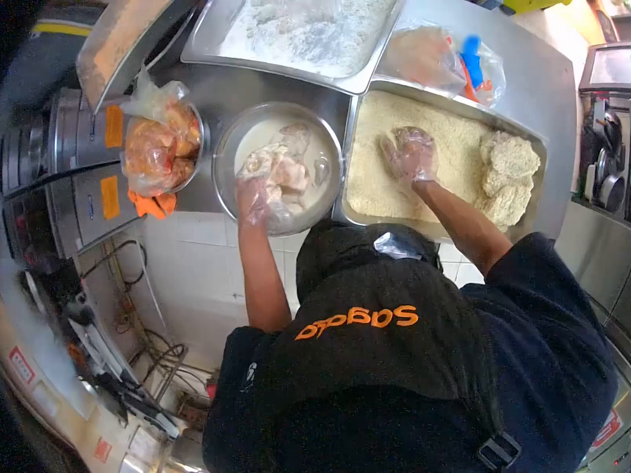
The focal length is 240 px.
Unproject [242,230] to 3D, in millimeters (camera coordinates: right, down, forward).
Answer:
(-124, -9, 398)

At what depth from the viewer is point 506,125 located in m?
0.420

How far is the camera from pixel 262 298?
40.8cm

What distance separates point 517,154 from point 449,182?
195 mm

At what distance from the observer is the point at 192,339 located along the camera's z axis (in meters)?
1.962

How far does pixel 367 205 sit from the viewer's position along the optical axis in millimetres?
541

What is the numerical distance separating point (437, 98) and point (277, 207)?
433 millimetres

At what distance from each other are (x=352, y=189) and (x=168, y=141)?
43.7 cm

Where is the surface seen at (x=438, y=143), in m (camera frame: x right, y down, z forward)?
(0.288, -0.225, 0.495)

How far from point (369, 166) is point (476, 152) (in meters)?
0.285

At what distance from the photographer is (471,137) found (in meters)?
0.471

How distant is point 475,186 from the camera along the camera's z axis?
0.508 meters

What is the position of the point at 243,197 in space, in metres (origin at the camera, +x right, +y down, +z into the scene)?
(-0.122, -0.066, 0.395)

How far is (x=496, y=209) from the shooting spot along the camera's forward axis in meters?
0.443

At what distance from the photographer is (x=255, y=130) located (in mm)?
506

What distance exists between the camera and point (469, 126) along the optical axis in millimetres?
462
